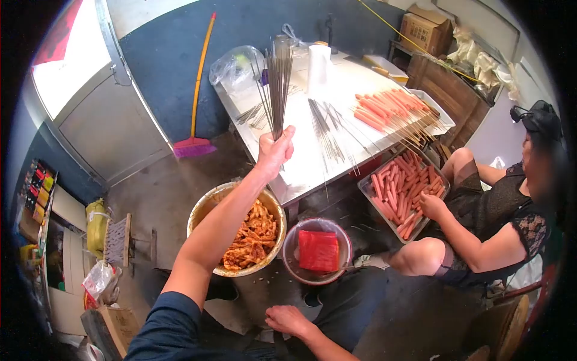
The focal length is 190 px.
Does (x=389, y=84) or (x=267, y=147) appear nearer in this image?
(x=267, y=147)

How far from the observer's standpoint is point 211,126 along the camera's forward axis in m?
1.05

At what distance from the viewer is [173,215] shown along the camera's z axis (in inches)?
36.74

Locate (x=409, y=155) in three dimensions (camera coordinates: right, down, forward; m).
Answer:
(0.588, -0.145, 0.740)

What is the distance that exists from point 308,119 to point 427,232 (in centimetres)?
64.9

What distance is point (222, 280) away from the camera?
0.68m

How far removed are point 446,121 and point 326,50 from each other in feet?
2.48

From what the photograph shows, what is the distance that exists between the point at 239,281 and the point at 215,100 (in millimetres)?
968

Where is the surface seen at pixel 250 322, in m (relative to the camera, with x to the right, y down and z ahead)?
(-0.156, 0.586, 0.614)

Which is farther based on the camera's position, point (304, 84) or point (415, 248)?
point (304, 84)

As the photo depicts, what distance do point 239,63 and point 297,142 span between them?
1.638 ft

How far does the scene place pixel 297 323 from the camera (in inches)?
13.03

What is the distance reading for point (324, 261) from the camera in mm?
582

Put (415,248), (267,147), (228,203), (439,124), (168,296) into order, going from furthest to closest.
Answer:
1. (439,124)
2. (415,248)
3. (267,147)
4. (228,203)
5. (168,296)

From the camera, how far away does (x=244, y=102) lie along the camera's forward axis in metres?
0.64

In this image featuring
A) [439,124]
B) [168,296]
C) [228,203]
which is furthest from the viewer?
[439,124]

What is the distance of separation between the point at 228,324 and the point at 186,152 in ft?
3.26

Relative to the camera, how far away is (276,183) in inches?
18.15

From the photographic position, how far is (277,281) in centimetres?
74.1

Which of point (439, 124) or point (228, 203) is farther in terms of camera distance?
point (439, 124)

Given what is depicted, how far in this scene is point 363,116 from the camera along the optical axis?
0.56 metres

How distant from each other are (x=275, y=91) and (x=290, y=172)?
19.9cm

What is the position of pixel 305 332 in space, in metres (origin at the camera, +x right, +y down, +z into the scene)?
(0.040, 0.325, 0.312)
